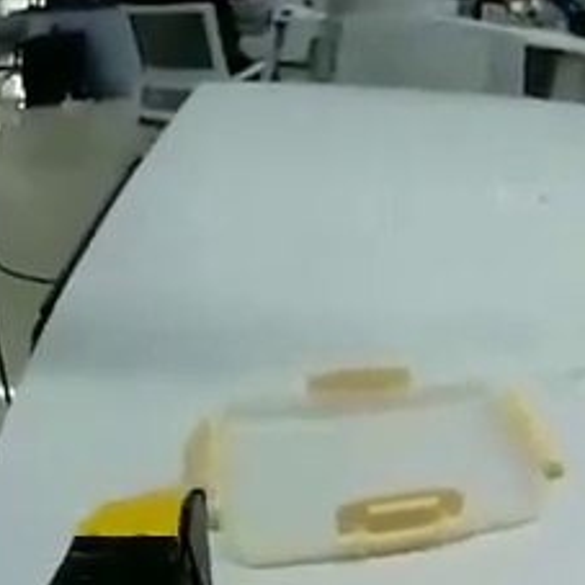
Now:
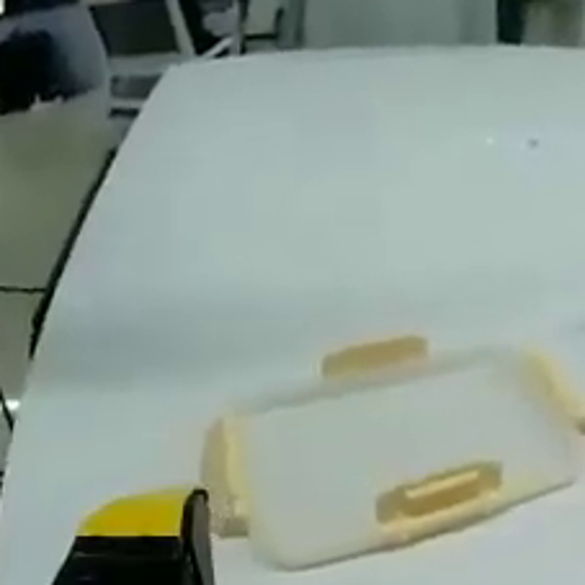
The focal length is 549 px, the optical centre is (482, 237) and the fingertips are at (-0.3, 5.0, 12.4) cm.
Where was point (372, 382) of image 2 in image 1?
[354, 407]
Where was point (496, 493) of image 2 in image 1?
[454, 521]
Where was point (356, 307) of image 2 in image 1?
[349, 334]
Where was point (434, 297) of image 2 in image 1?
[424, 333]
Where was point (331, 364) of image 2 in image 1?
[316, 384]
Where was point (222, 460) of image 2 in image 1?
[204, 459]
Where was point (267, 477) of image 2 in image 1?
[243, 480]
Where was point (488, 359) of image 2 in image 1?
[467, 396]
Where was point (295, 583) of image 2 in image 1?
[258, 581]
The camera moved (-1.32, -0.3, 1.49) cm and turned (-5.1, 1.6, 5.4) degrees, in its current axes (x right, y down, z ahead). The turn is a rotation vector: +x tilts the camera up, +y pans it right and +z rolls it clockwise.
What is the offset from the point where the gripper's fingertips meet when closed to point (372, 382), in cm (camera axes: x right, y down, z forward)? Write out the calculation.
Same point in image 1: (354, 407)
Lens distortion: too large to triangulate
Depth: about 30.7 cm
Right of the camera: about -6.4 cm
Down from the camera: about 8.5 cm
From the fingertips = (right, down, depth) - fingertips = (-6.4, 8.5, 30.7) - (-0.3, 5.0, 12.4) = (-6.1, 3.5, 18.3) cm
Is that point where the fingertips would close? no
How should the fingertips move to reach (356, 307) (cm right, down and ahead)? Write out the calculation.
Same point in image 1: (349, 334)
Lens distortion: too large to triangulate
Depth: about 36.7 cm
Right of the camera: about -8.6 cm
Down from the camera: about 4.8 cm
From the fingertips = (right, down, depth) - fingertips = (-8.6, 4.8, 36.7) - (-0.3, 5.0, 12.4) = (-8.3, -0.2, 24.3) cm
Is that point where the fingertips would close? no
